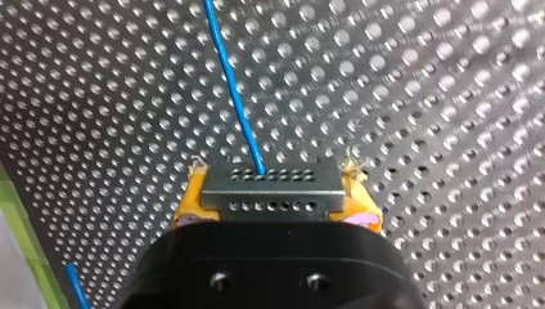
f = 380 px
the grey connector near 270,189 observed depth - 11.6cm
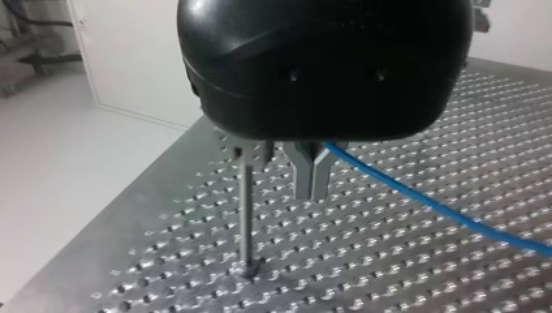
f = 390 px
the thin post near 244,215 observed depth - 25.5cm
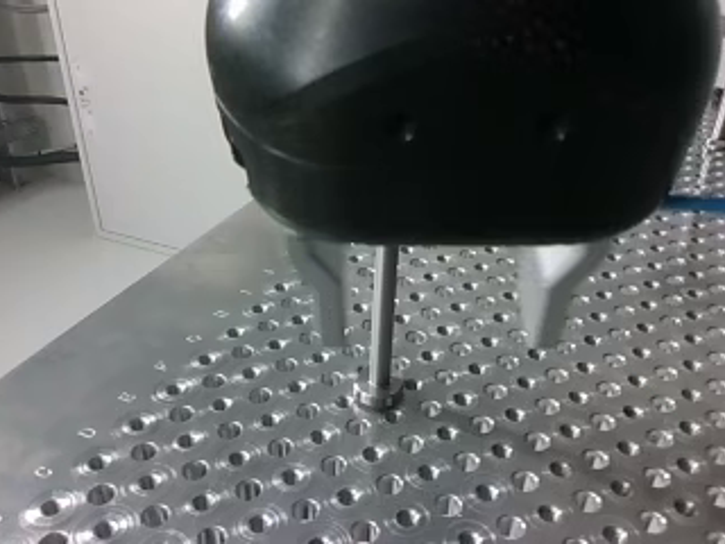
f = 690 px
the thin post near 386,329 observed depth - 24.0cm
